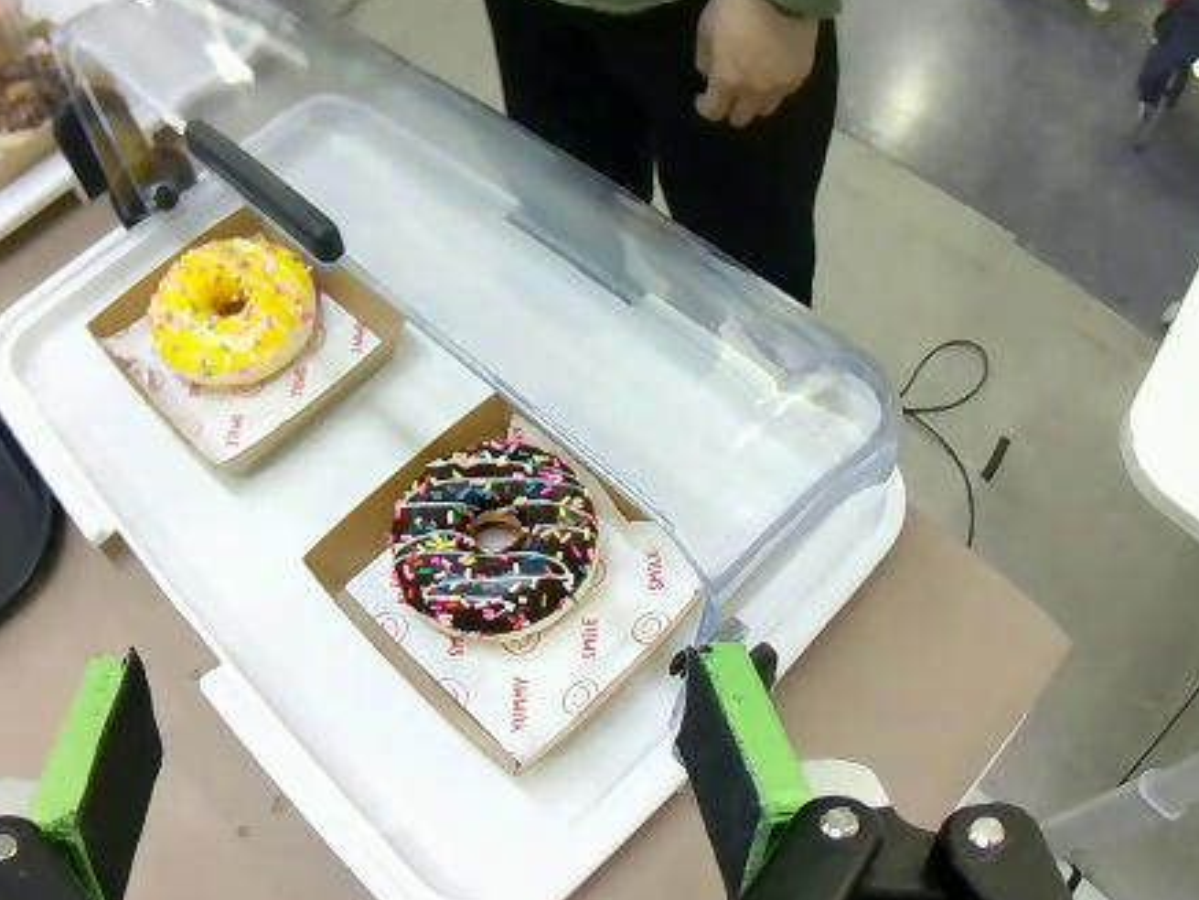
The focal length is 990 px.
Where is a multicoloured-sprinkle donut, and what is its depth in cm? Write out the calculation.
Location: (514, 489)
Edges: (393, 537), (596, 537)
Size in the image = 596 - 393 = 203 px
Actual size ~ 8.8 cm
Depth = focal length * actual size / size in the image = 990 * 8.8 / 203 = 42.9 cm
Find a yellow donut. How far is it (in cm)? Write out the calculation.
Location: (234, 308)
Edges: (149, 320), (316, 305)
Size in the image = sqrt((316 - 149)**2 + (320 - 305)**2) = 168 px
Actual size ~ 9.3 cm
Depth = focal length * actual size / size in the image = 990 * 9.3 / 168 = 54.8 cm
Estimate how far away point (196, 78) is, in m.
0.417
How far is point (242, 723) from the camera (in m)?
0.399
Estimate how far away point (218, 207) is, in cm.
59.1
